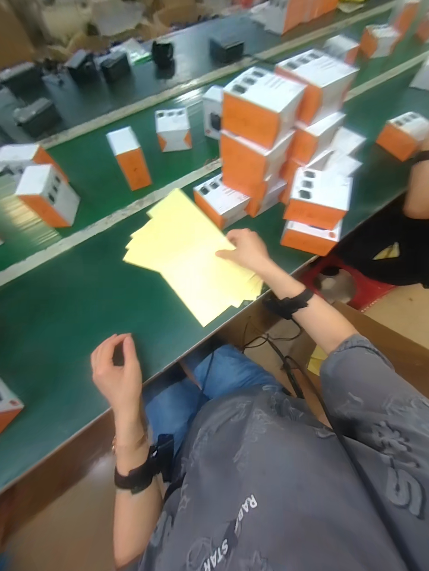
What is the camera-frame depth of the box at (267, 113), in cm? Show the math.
Edge pixels: (223, 91), (295, 121)
True size parallel to the image plane: about 14.5 cm
Size in pixels = sqrt((295 - 223)^2 + (121 - 91)^2) = 78 px
Focal length: about 210 px
Distance = focal length * true size / size in pixels = 210 * 14.5 / 78 = 39.0 cm
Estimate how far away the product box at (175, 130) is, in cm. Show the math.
Edge pixels: (173, 108), (173, 151)
True size parallel to the image plane: about 14.1 cm
Size in pixels = 151 - 108 = 43 px
Distance = focal length * true size / size in pixels = 210 * 14.1 / 43 = 68.9 cm
